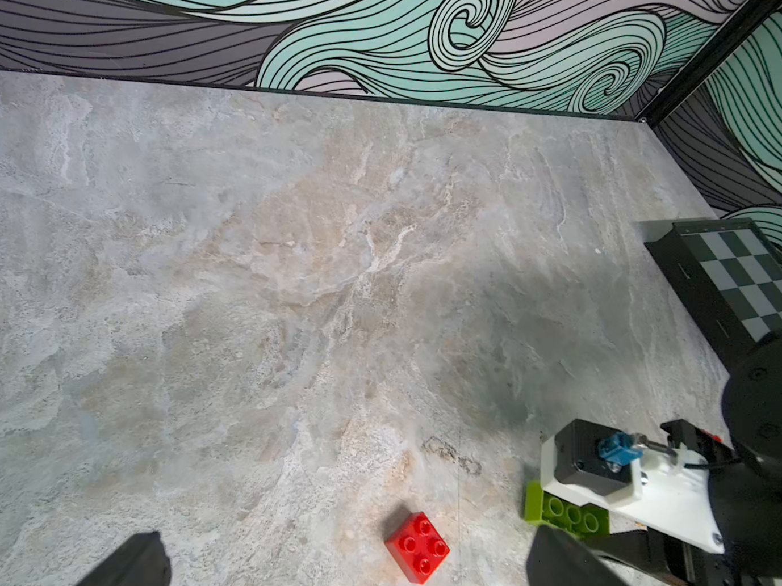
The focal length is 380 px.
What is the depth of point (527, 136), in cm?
58.3
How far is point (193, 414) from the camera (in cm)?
29.1
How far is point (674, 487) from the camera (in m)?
0.228
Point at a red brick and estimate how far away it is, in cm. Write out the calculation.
Position in the image: (416, 546)
Endpoints: (397, 563), (438, 533)
Size in pixels = √((438 − 397)² + (563 − 533)²) = 51 px
Physical size ≈ 3.6 cm
Distance from the camera = focal length × physical size / size in pixels = 380 × 3.6 / 51 = 26.8 cm
